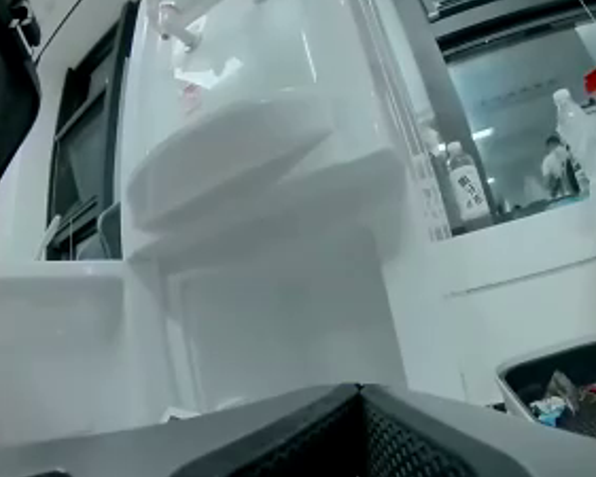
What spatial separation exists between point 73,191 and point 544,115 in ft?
9.243

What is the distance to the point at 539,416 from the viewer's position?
0.253 m

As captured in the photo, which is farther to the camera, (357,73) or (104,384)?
(104,384)

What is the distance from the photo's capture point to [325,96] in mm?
205

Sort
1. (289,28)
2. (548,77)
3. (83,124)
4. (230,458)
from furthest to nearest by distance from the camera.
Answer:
(83,124) > (548,77) > (289,28) > (230,458)

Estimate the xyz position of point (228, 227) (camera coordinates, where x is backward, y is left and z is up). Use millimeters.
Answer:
(-268, 58, 9)

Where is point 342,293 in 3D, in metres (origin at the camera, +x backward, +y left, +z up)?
(-0.251, -0.035, -0.044)

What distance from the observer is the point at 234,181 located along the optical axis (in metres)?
0.237

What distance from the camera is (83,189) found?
2096 mm

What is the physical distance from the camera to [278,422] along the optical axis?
7.8cm

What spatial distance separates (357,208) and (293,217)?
5.1 cm

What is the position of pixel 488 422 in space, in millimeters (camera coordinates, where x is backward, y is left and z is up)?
(-66, -47, -48)

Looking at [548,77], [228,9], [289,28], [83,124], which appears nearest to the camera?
[289,28]

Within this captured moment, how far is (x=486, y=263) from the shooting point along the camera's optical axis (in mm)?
446

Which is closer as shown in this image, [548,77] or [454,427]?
[454,427]

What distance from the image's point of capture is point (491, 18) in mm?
707

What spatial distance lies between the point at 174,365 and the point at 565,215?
577 mm

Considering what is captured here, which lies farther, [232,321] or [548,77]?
[548,77]

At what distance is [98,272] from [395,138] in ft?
0.990

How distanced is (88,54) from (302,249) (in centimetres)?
316.6

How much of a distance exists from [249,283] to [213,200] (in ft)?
0.277

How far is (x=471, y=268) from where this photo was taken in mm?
459

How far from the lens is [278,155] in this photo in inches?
8.41
